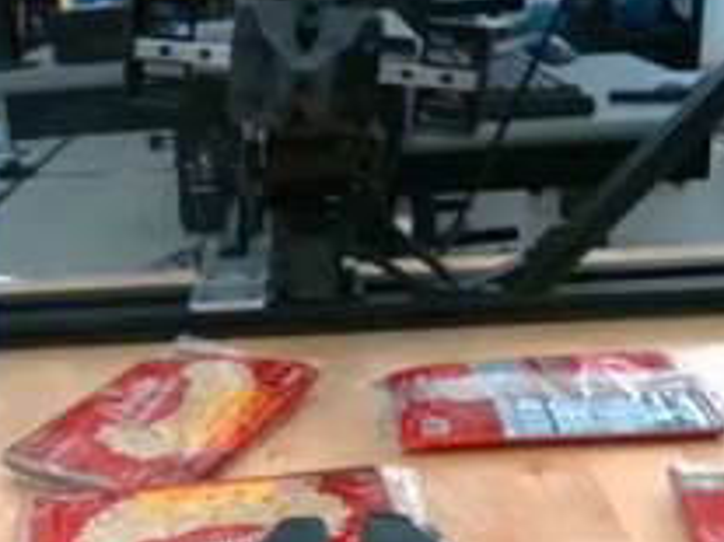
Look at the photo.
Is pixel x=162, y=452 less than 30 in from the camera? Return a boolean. True
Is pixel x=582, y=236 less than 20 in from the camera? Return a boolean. False
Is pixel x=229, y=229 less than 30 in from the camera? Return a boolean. False
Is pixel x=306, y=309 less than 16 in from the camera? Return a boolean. False
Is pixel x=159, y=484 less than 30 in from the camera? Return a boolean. True
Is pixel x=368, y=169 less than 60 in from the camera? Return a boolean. True
